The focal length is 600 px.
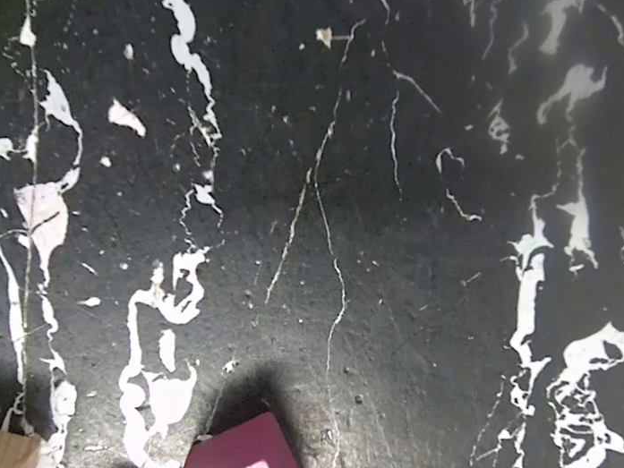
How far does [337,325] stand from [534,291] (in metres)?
0.063

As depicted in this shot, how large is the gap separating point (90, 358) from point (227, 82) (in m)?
0.087

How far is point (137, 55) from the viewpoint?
17.5cm

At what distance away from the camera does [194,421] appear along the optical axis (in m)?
0.190

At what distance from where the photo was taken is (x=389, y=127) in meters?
0.178

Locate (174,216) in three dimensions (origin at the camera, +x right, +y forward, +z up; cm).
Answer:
(-3.9, 18.1, 0.4)

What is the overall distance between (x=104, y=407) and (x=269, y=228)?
73 mm

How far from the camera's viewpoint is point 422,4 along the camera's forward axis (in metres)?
0.174

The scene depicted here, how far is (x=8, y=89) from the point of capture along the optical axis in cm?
17.7

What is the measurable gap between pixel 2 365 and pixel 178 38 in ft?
0.343

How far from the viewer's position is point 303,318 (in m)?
0.185

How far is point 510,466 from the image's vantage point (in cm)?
19.2

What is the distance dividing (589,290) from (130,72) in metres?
0.150

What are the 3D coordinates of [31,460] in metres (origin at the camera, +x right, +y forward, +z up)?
(-0.084, 0.185, -0.064)

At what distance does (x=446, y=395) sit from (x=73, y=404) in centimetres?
11.6

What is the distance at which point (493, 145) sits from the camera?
17.8cm

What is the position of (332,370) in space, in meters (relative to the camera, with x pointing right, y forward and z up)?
(0.007, 0.187, -0.041)

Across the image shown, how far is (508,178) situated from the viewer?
0.180 metres
